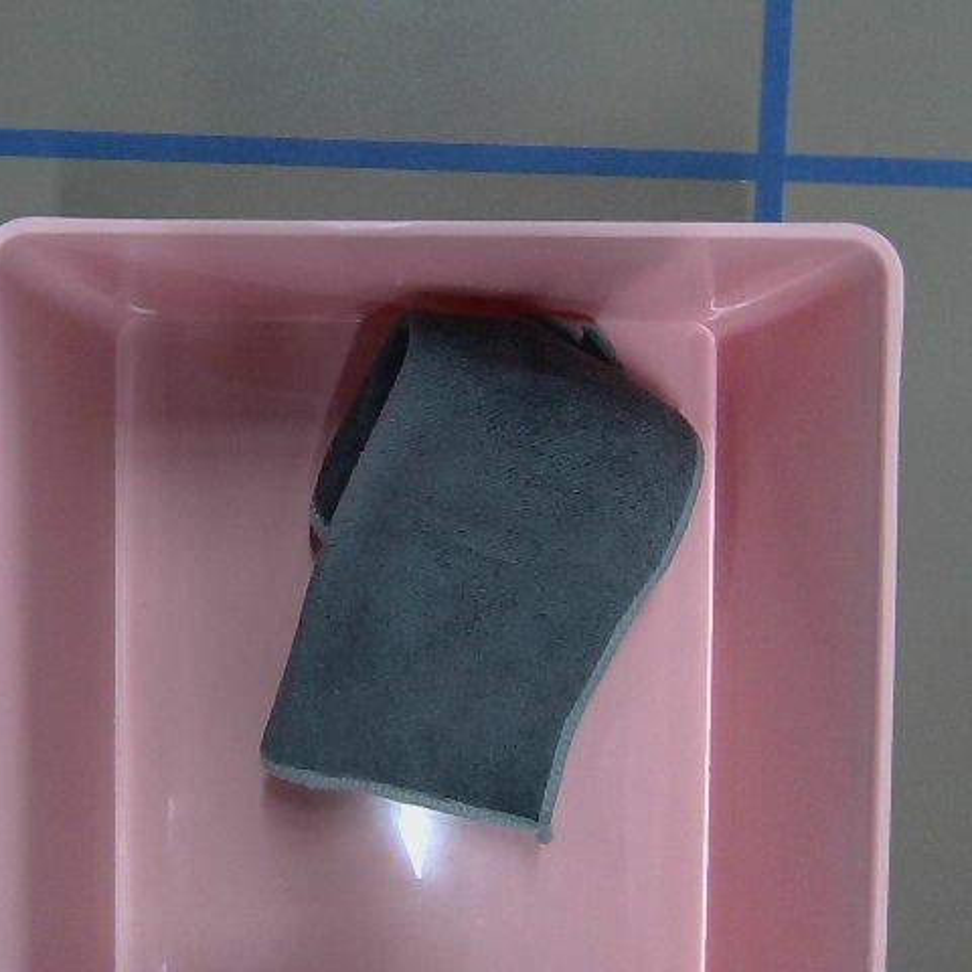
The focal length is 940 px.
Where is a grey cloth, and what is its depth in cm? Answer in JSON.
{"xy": [507, 487], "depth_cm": 31.2}
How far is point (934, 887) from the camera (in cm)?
35.5
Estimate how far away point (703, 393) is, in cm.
34.7
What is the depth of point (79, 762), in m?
0.317
